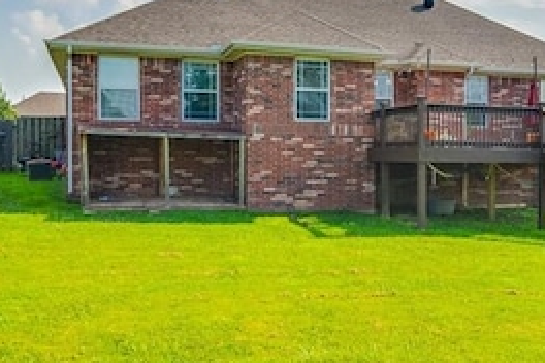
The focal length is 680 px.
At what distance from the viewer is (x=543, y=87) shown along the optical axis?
18.5 meters

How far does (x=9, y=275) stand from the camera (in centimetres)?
857

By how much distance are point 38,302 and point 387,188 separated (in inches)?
358

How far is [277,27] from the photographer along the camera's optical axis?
51.9 feet

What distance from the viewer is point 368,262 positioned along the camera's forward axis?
30.7 ft

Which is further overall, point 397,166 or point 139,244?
point 397,166

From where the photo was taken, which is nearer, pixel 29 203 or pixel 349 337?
pixel 349 337

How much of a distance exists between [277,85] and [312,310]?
9.06 metres

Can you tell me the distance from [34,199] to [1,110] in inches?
1548

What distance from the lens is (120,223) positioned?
12.7 metres

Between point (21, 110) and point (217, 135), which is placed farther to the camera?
point (21, 110)

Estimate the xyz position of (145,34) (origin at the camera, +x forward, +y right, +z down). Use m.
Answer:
(16.54, -2.86, -3.44)

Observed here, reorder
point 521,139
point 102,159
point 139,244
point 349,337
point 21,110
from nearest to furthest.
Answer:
point 349,337, point 139,244, point 521,139, point 102,159, point 21,110

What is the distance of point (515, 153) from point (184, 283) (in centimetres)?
830

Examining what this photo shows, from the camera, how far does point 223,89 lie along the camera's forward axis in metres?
16.8

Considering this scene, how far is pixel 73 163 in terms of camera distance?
16209mm

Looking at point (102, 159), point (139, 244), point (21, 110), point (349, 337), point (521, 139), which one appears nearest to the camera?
point (349, 337)

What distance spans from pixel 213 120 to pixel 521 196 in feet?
28.0

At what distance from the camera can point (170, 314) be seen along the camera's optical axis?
677 centimetres

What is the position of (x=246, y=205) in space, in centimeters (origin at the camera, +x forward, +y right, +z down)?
(1512, -50, 53)

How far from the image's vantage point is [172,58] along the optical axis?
54.5 feet

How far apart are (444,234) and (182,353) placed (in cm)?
771

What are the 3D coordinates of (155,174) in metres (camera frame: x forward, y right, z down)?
(16.88, -2.70, -0.16)
